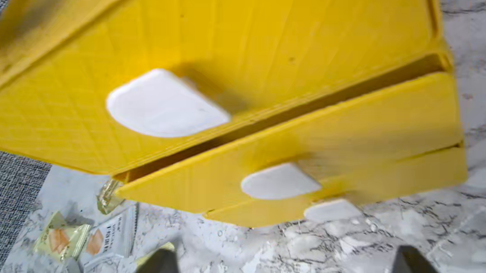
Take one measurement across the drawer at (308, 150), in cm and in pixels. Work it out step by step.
Real size ≈ 17.7 cm
Opposite edges: (143, 202), (457, 104)
Apparent size = sqrt((457 - 143)^2 + (202 - 104)^2) = 329 px
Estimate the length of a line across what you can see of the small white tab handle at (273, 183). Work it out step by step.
Real size ≈ 3.7 cm
Opposite edges: (242, 190), (309, 175)
Apparent size = sqrt((309 - 242)^2 + (190 - 175)^2) = 69 px
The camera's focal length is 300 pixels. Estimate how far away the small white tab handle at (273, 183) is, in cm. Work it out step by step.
Distance = focal length * real size / apparent size = 300 * 3.7 / 69 = 16.1 cm
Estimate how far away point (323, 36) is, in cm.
9.3
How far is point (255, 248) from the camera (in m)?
0.282
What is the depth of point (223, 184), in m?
0.174
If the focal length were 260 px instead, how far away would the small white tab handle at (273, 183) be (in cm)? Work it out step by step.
Distance = focal length * real size / apparent size = 260 * 3.7 / 69 = 13.9 cm
